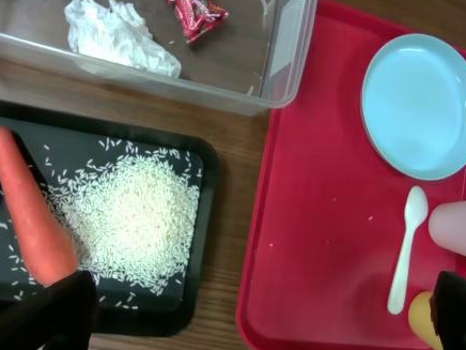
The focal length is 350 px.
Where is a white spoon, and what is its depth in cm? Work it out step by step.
Pixel: (418, 203)
Edge pixels: (395, 314), (420, 187)
Size in pixels = sqrt((420 - 395)^2 + (314 - 187)^2) = 129 px
True size: about 15.9 cm
Depth = focal length * true size / size in pixels = 350 * 15.9 / 129 = 43.1 cm
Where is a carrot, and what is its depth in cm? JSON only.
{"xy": [47, 248], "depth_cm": 29.3}
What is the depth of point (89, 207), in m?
0.34
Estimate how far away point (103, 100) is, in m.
0.35
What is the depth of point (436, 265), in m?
0.44
